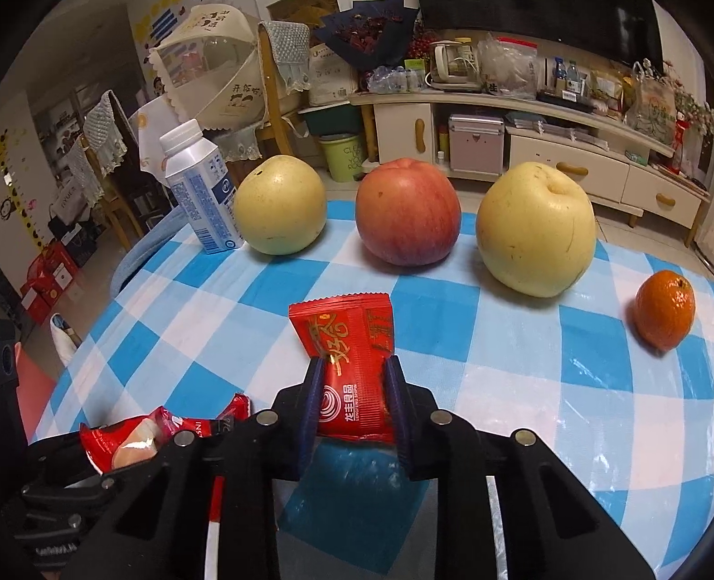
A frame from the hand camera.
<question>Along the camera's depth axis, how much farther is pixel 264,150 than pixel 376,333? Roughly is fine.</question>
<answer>103cm.</answer>
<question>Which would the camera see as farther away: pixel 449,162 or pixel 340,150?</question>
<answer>Pixel 340,150.</answer>
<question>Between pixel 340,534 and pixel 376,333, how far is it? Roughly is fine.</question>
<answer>10cm.</answer>
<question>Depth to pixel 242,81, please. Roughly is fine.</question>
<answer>81cm.</answer>
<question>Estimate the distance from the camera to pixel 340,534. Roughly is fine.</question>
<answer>9cm.</answer>
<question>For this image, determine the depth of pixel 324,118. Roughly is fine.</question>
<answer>115cm.</answer>
